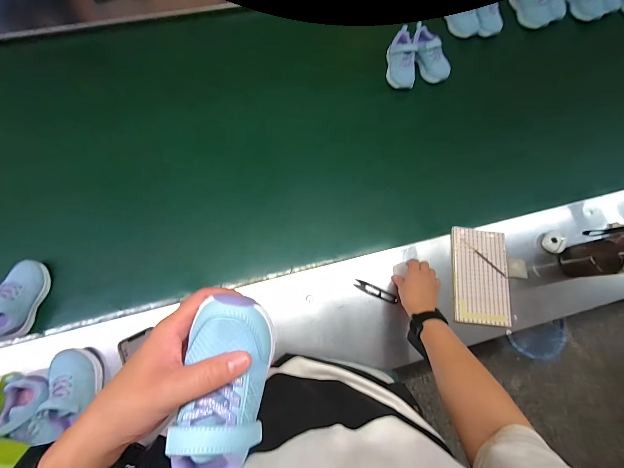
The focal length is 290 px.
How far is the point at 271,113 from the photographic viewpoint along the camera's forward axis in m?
0.856

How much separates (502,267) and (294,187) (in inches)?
23.42

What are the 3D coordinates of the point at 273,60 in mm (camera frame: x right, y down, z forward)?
(-112, -502, 826)

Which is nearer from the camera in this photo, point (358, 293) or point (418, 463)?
point (418, 463)

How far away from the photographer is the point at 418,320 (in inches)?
19.25

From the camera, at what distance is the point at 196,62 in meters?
0.747

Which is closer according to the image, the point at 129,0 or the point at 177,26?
the point at 177,26

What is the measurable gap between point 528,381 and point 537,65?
4.282 feet

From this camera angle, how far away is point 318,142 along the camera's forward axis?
887mm

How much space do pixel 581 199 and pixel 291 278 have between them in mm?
758

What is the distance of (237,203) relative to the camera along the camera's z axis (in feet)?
2.852

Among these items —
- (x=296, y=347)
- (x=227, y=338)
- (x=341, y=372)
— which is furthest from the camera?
(x=296, y=347)

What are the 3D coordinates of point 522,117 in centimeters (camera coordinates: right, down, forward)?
(57.9, -32.0, 78.4)

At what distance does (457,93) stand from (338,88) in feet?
1.109

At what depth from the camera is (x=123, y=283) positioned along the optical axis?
0.718 metres

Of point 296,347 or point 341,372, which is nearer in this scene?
point 341,372

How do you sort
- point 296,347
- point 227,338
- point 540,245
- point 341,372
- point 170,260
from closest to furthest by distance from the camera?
1. point 227,338
2. point 341,372
3. point 296,347
4. point 540,245
5. point 170,260

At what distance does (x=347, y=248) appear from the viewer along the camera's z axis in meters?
0.891

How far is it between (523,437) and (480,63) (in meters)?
0.943

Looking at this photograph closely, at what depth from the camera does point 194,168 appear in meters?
0.793

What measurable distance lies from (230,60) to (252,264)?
0.583 metres

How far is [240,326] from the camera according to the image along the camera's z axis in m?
0.211

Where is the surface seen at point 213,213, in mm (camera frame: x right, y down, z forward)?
(-290, -60, 837)
